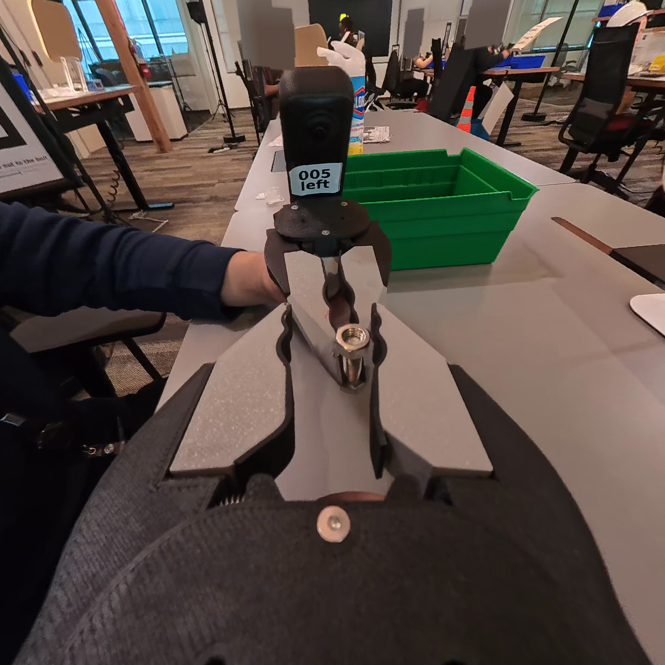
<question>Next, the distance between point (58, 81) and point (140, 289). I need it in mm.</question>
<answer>roughly 5449 millimetres</answer>
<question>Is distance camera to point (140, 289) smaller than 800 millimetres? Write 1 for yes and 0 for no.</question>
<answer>1</answer>
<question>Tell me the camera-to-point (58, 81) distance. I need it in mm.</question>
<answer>roughly 3484 millimetres</answer>
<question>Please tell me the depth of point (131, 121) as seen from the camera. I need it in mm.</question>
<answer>roughly 4408 millimetres</answer>
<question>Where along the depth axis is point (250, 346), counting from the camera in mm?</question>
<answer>roughly 101 millimetres</answer>
